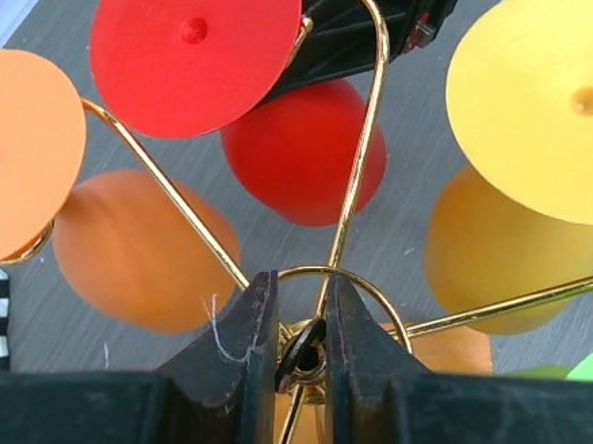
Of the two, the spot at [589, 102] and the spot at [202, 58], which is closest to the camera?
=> The spot at [589, 102]
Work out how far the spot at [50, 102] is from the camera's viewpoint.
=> 17.0 centimeters
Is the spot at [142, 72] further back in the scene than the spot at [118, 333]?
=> No
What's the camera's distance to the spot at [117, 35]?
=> 17.9 centimeters
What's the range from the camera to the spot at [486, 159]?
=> 14.0 centimeters
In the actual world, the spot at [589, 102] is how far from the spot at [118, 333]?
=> 45.5 centimeters
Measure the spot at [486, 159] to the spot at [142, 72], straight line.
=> 11.1 centimeters
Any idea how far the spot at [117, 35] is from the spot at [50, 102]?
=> 3.2 centimeters
